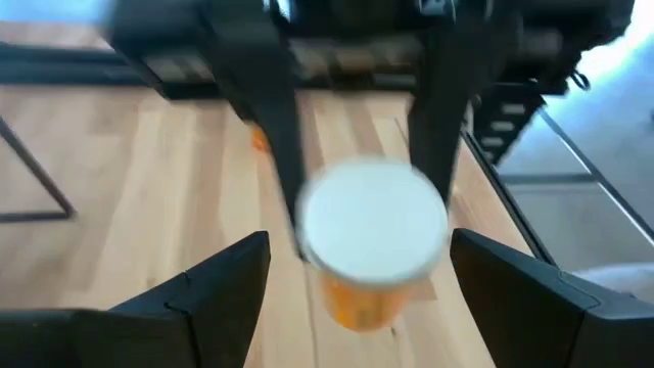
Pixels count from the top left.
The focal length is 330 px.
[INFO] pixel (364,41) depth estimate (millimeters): 130
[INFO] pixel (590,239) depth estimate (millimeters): 1524
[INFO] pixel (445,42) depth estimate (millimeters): 113
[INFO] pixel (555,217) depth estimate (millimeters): 1589
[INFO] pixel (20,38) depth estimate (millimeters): 534
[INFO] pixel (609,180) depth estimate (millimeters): 1821
